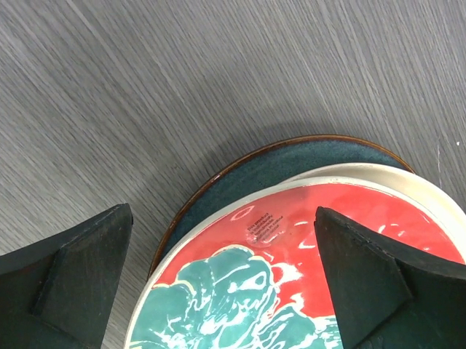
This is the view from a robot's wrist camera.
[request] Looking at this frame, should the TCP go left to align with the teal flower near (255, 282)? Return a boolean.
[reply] False
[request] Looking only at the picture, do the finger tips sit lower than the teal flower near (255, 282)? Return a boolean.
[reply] False
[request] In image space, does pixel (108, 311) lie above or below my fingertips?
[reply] Below
